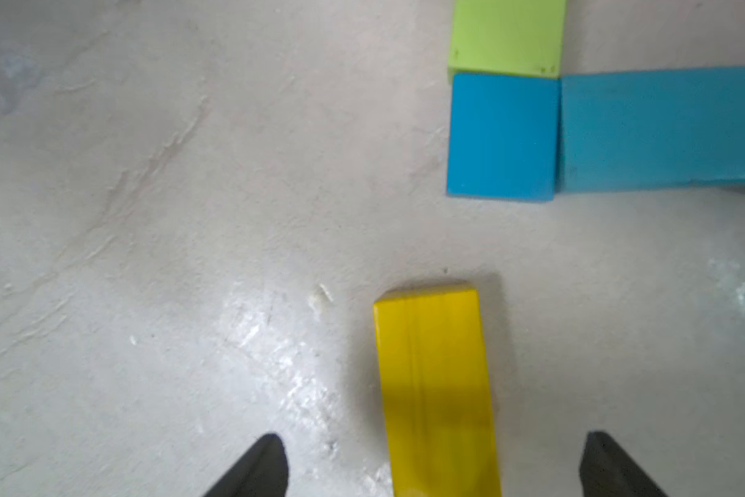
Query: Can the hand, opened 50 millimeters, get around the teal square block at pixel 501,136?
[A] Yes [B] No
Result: A
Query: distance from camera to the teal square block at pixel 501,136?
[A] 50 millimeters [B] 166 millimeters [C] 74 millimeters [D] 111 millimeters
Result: D
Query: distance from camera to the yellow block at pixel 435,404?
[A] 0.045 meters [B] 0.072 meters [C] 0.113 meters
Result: C
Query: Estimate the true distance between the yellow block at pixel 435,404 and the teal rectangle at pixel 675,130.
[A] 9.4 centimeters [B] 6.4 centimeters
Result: A
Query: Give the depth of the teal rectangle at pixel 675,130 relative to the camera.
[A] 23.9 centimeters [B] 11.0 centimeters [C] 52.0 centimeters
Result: B
